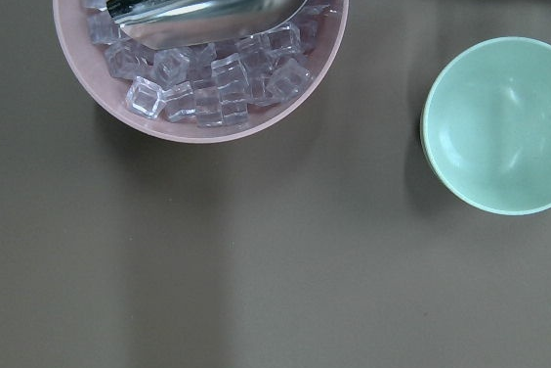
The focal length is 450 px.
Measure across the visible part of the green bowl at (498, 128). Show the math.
Physical size ≈ 13.2 cm
Edges: (499, 38), (499, 213)
Size in pixels = 213 − 38 = 175 px
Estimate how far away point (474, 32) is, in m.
0.395
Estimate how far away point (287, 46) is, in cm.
33.3
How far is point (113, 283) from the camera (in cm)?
39.4
